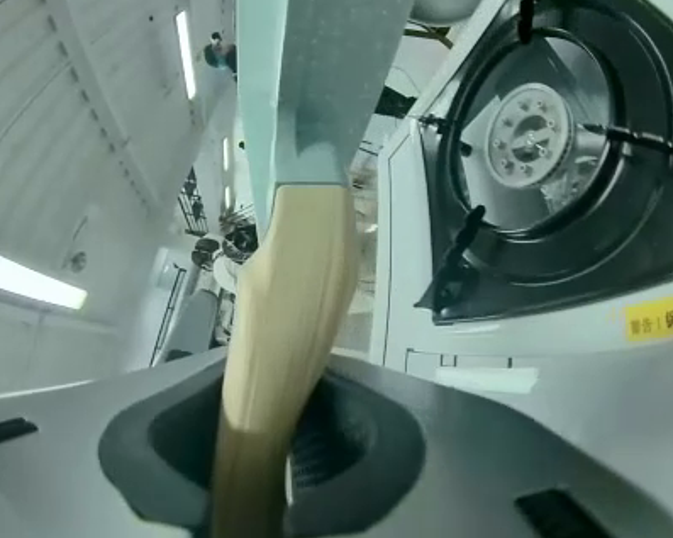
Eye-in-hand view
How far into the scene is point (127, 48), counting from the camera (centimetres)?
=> The depth is 153 cm.
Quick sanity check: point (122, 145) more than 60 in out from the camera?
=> yes
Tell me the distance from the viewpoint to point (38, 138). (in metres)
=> 0.96 m, roughly.
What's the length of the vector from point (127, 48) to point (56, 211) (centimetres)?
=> My estimate is 204 cm.
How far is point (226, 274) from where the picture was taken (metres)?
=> Maybe 1.72 m.
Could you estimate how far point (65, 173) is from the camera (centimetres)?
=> Close to 141 cm.
